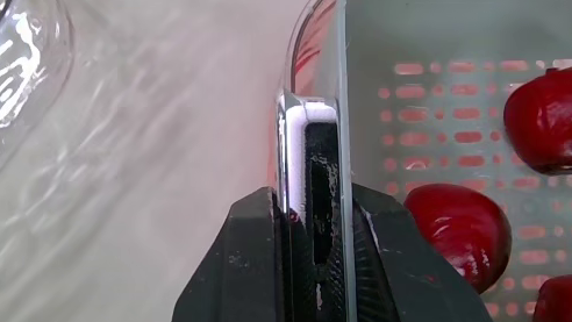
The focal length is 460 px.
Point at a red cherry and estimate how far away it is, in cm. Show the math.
Pixel: (458, 220)
Edge pixels: (424, 186), (505, 265)
Apparent size = sqrt((505 - 424)^2 + (265 - 186)^2) = 113 px
Actual size: about 3.2 cm
Distance from the camera = focal length * actual size / apparent size = 460 * 3.2 / 113 = 13.0 cm
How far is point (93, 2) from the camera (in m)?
0.193
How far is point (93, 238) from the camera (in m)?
0.186
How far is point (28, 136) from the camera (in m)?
0.185
